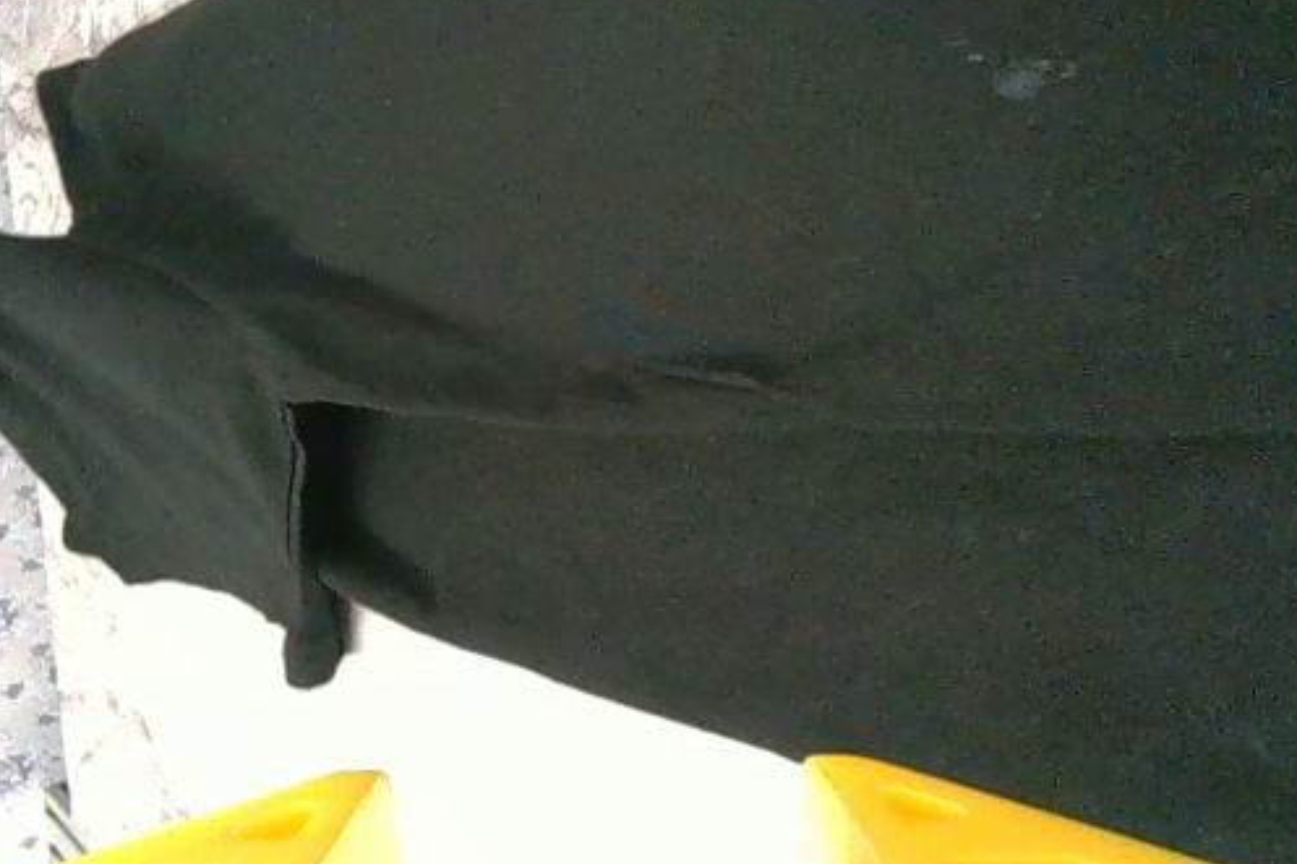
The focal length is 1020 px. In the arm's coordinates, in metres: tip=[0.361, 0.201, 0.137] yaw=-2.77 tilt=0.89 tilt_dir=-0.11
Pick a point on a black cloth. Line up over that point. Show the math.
Black cloth: pixel (781, 267)
Where the gripper would land: (1112, 587)
Gap right in the picture ≈ -0.067 m
Gap up in the picture ≈ 0.059 m
Picture right, in the arm's axes = (cos(yaw), sin(yaw)) = (cos(-2.77), sin(-2.77)) = (-0.932, -0.363)
Picture up, in the arm's axes = (-sin(yaw), cos(yaw)) = (0.363, -0.932)
Move = gap right · picture right + gap up · picture up = -0.067 · (-0.932, -0.363) + 0.059 · (0.363, -0.932) = (0.084, -0.031) m
Target = tip + move = (0.361, 0.201) + (0.084, -0.031) = (0.445, 0.170) m
Length of the move = √(0.084² + (-0.031)²) = 0.090 m
Lined up to begin with (within 0.02 m)? 0.090 ≥ 0.02, so no
